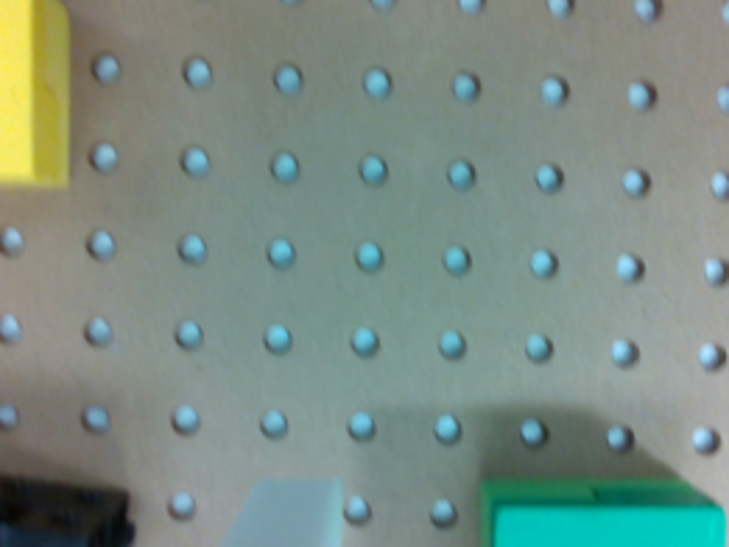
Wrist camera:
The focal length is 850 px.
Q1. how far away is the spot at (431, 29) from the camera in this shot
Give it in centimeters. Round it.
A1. Roughly 24 centimeters from the viewpoint.

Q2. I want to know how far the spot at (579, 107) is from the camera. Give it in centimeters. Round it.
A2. 24 centimeters, roughly.

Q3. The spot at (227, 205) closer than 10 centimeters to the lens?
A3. No.

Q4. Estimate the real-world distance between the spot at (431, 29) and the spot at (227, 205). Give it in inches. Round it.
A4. About 3 inches apart.

